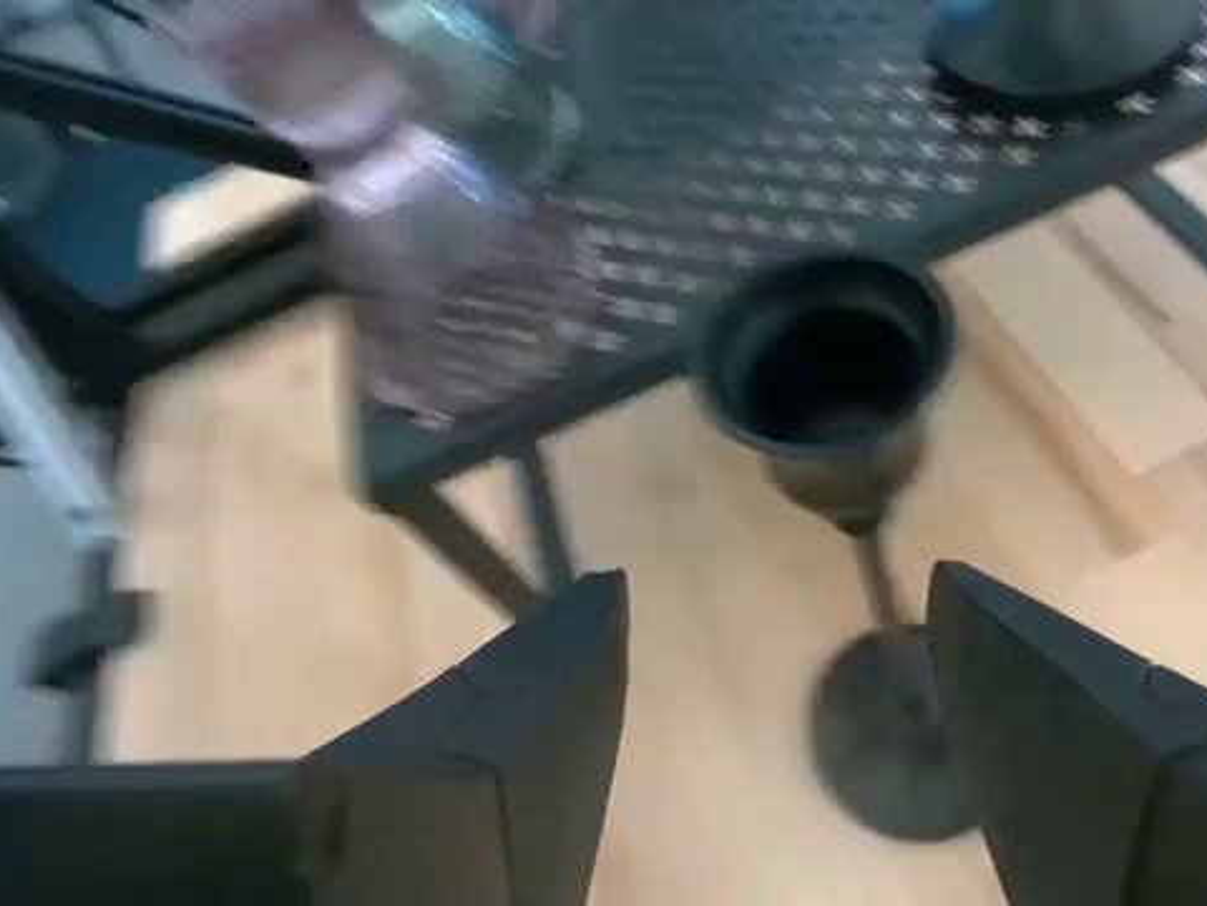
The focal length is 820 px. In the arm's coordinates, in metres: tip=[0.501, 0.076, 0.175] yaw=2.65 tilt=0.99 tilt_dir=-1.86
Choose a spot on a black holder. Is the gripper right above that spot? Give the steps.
Black holder: pixel (826, 343)
Spot straight below the gripper: (905, 825)
Offset right in the picture ~ 0.005 m, ignoring height (the point only appears left of the landing spot because of the viewpoint)
Offset up in the picture ~ 0.073 m
Picture right, in the arm's axes = (cos(yaw), sin(yaw)) = (cos(2.65), sin(2.65)) = (-0.882, 0.472)
Picture up, in the arm's axes = (-sin(yaw), cos(yaw)) = (-0.472, -0.882)
Move = offset right * picture right + offset up * picture up = 0.005 * (-0.882, 0.472) + 0.073 * (-0.472, -0.882) = (-0.039, -0.062) m
Goal = tip + move = (0.501, 0.076) + (-0.039, -0.062) = (0.462, 0.014) m
Length of the move = sqrt((-0.039)**2 + (-0.062)**2) = 0.073 m
Lined up (within 0.02 m)? 0.073 >= 0.02, so no
